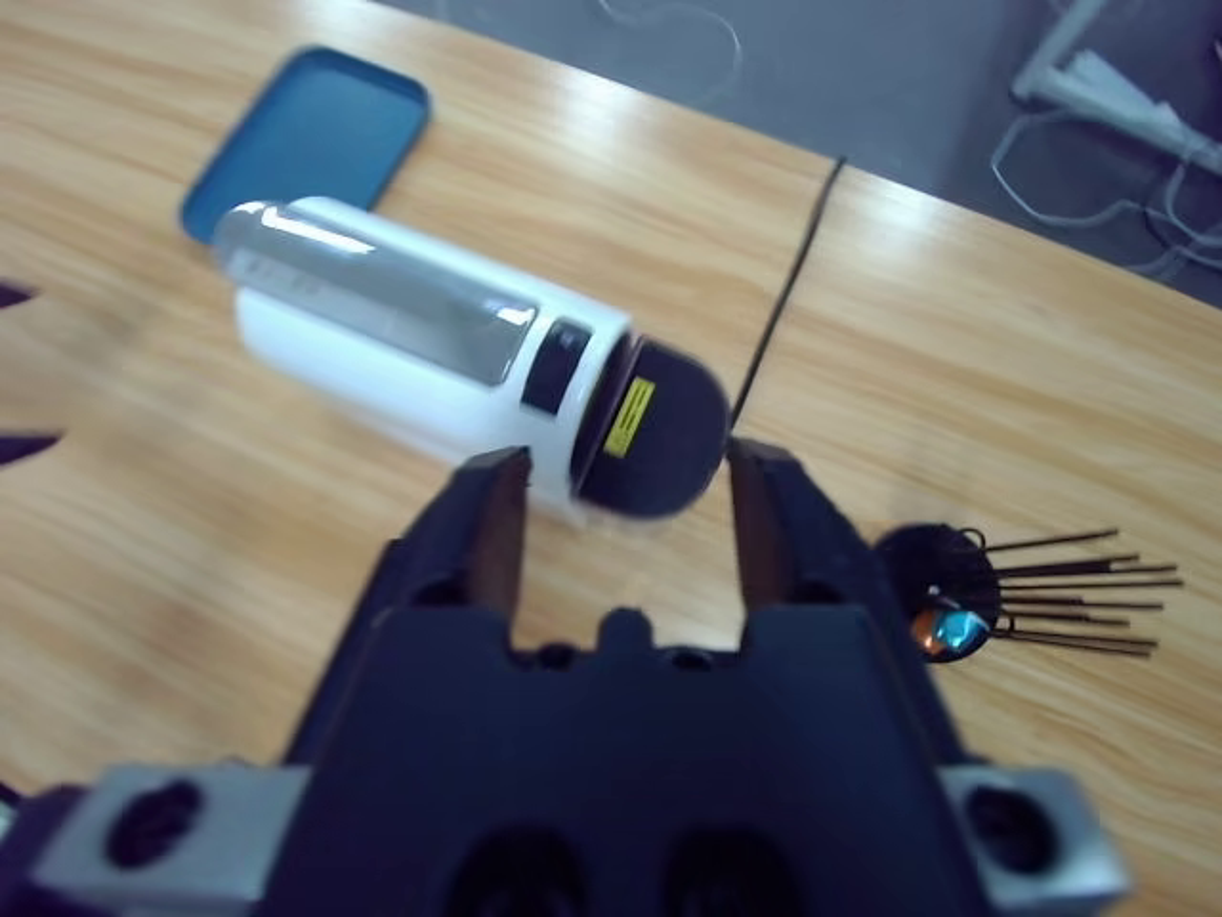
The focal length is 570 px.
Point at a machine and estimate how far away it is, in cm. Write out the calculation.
Pixel: (430, 365)
Edge pixels: (214, 236), (715, 469)
Span in the image = √((715 − 214)² + (469 − 236)²) = 553 px
Actual span ≈ 28.3 cm
Depth = focal length × actual span / span in the image = 570 × 28.3 / 553 = 29.2 cm
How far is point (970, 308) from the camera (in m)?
0.515
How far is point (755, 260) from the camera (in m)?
0.525
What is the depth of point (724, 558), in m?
0.474
